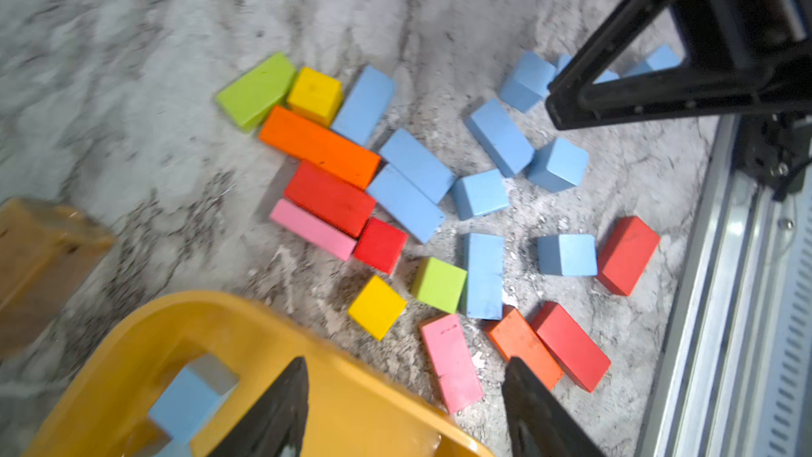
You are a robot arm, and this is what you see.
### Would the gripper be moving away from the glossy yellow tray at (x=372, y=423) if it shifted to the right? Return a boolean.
True

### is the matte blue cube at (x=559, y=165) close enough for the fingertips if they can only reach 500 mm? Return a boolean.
True

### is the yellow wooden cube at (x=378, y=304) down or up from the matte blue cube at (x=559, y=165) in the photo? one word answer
Down

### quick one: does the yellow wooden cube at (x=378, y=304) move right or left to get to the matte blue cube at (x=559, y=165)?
Right

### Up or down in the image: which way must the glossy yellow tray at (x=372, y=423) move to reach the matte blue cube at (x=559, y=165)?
Up

